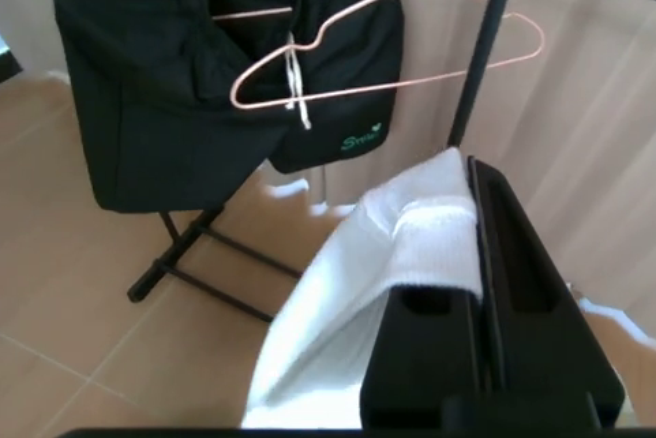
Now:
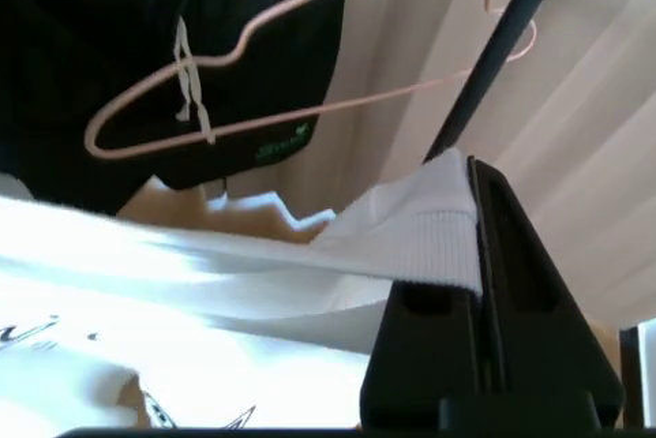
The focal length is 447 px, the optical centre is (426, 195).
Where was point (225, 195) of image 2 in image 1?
[325, 202]
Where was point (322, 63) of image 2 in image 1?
[390, 71]
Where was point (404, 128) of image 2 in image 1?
[470, 137]
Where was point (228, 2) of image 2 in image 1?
[320, 23]
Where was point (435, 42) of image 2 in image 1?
[490, 59]
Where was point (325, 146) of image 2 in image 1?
[407, 157]
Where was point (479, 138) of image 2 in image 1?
[537, 145]
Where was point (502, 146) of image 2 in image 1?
[558, 152]
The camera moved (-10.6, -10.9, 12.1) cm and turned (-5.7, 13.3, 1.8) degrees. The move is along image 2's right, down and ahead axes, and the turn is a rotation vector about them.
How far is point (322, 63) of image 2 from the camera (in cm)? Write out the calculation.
In image 1: (390, 71)
Lens distortion: small
Without the rotation = (390, 71) rotated by (5.7, -13.3, -1.8) degrees = (273, 17)
Disparity in x = 273 − 322 = -49 px
Pixels from centre = 273 − 426 = -153 px
Depth = (focal length × move right − pixels from centre × move ahead) / disparity = (447 × (-10.6) − (-153) × 12.1) / (-49) = (-4738.2 − (-1851.3)) / (-49) = -2886.9 / (-49) = 58.9 cm
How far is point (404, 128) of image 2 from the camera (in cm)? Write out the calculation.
In image 1: (470, 137)
Lens distortion: small
Without the rotation = (470, 137) rotated by (5.7, -13.3, -1.8) degrees = (363, 91)
Disparity in x = 363 − 404 = -41 px
Pixels from centre = 363 − 426 = -63 px
Depth = (focal length × move right − pixels from centre × move ahead) / disparity = (447 × (-10.6) − (-63) × 12.1) / (-41) = (-4738.2 − (-762.3)) / (-41) = -3975.9 / (-41) = 97.0 cm
